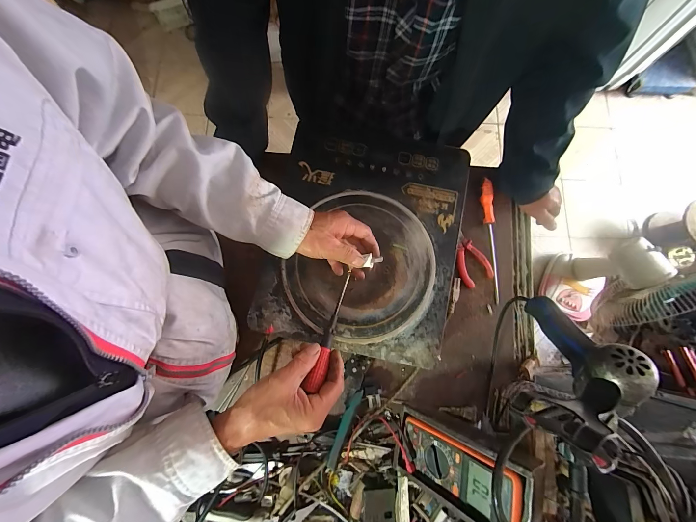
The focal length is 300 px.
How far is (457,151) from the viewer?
0.523 meters

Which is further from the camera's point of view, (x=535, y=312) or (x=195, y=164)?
(x=535, y=312)

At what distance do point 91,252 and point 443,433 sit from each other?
0.473 m

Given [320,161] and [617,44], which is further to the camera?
[320,161]

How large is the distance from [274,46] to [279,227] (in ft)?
4.497

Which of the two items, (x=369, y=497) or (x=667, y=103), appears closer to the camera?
(x=369, y=497)

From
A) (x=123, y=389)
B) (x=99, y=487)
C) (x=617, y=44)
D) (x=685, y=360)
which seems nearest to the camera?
(x=123, y=389)

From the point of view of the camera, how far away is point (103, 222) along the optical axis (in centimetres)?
22.6

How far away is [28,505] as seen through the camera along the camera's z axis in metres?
0.223

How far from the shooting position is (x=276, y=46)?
1348 mm

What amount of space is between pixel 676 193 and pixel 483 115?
1531mm

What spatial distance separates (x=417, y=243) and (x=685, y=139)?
5.978ft

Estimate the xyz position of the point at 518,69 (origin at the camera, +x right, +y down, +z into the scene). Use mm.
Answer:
(248, -279, 432)

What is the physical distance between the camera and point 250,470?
20.10 inches

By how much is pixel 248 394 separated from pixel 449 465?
1.044 feet

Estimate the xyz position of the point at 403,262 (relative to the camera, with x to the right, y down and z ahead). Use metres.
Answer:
(0.091, 0.003, 0.491)

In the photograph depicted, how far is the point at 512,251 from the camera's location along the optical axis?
23.15 inches

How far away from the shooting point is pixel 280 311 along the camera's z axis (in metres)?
0.483

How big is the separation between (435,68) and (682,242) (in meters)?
1.594

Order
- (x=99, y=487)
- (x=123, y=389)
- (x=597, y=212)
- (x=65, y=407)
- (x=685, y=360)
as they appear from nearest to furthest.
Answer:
1. (x=65, y=407)
2. (x=123, y=389)
3. (x=99, y=487)
4. (x=685, y=360)
5. (x=597, y=212)

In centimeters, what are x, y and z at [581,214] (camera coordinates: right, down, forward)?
(110.6, -21.9, 140.4)

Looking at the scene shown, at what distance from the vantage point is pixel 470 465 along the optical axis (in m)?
0.405

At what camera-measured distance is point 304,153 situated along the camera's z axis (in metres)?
0.548
